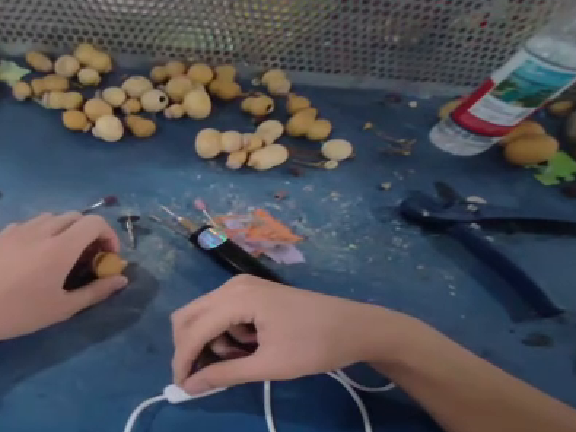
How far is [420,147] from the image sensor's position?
60.5 centimetres

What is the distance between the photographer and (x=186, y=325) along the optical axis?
0.894ft

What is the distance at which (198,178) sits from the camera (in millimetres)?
446

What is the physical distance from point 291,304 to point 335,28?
1.638 ft

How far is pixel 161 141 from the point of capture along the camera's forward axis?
470mm

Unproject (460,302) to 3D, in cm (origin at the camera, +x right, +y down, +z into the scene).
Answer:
(13.7, 9.9, 44.1)

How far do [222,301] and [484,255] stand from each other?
0.968 feet

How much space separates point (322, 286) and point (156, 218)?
15.6 cm

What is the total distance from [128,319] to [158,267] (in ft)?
0.215

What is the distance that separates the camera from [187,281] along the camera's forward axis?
34.8 cm

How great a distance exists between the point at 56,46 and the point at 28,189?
0.836 ft

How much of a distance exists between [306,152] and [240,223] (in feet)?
0.514

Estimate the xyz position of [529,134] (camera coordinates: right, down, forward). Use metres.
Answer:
(0.233, -0.102, 0.634)

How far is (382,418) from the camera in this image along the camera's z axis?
12.61 inches

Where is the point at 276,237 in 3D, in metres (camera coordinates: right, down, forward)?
(-0.010, 0.024, 0.419)

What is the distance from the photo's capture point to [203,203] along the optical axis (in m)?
0.420

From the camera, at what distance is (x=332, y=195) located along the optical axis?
1.608ft

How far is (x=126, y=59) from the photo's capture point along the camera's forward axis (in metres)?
0.536
